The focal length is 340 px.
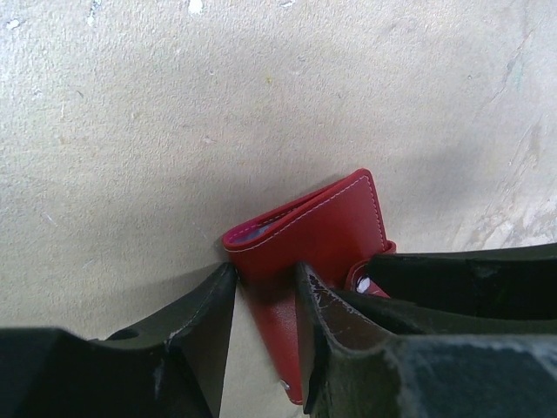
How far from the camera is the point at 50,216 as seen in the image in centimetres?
11.3

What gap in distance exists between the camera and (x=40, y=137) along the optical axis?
10.5 centimetres

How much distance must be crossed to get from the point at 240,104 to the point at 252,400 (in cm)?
15.4

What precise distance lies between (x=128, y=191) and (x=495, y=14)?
0.681ft

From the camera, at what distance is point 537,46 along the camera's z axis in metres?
0.207

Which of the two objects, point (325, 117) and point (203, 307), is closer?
point (203, 307)

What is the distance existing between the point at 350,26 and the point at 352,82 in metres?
0.023

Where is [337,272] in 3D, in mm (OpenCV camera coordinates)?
(26, 29, 162)

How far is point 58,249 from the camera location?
0.117 metres

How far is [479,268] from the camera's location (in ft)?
0.398

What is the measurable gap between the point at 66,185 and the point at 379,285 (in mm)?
136

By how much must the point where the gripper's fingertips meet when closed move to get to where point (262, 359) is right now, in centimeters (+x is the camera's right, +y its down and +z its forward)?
(-0.3, 5.3, 3.0)

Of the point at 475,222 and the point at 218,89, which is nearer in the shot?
the point at 218,89

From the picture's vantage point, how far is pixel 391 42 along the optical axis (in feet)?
0.511

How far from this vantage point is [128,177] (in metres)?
0.121

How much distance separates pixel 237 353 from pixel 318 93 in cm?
13.0

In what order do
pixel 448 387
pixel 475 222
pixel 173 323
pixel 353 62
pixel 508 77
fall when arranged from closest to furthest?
pixel 448 387
pixel 173 323
pixel 353 62
pixel 508 77
pixel 475 222

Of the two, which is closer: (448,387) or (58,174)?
(448,387)

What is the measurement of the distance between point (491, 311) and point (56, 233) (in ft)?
0.517

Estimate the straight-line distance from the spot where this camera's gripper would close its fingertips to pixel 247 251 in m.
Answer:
0.016

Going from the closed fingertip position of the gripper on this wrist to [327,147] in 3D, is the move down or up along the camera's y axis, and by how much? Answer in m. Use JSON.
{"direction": "up", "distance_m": 0.055}

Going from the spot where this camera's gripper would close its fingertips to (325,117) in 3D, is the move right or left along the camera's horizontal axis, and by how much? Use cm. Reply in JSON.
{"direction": "right", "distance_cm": 2.7}

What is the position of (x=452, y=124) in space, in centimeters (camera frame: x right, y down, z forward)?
(9.7, -5.0, 19.2)

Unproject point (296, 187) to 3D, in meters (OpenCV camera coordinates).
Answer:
(0.006, -0.011, 0.156)

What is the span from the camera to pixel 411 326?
0.092 metres

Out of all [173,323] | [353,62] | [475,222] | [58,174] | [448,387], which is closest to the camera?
[448,387]

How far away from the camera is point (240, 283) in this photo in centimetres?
15.2
